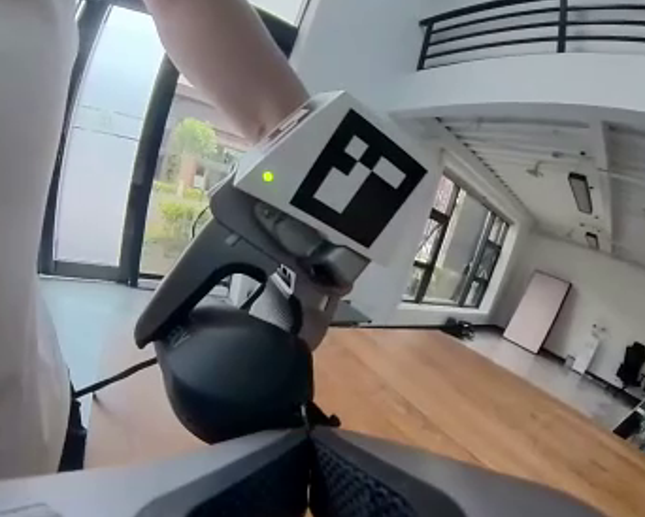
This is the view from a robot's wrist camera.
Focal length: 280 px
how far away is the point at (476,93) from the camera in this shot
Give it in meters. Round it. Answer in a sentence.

The distance from the camera to the point at (476,93) is 2.1 m.

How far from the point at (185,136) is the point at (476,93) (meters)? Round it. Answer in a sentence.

The actual distance between the point at (476,93) and the point at (185,136) is close to 2.4 m.

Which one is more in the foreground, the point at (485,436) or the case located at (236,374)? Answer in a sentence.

The point at (485,436) and the case located at (236,374) differ in depth, and the closer of them is the case located at (236,374).

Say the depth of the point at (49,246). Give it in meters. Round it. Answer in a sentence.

The z-distance from the camera to the point at (49,246) is 1.8 m.

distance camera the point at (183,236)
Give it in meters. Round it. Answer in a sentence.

The estimated depth of the point at (183,236) from the camera is 2.5 m.

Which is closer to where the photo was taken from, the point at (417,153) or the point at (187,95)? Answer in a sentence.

Of the point at (417,153) and the point at (187,95), the one in front from the camera's view is the point at (417,153).

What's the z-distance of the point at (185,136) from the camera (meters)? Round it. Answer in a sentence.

From where the picture was taken, the point at (185,136) is about 2.2 m away.

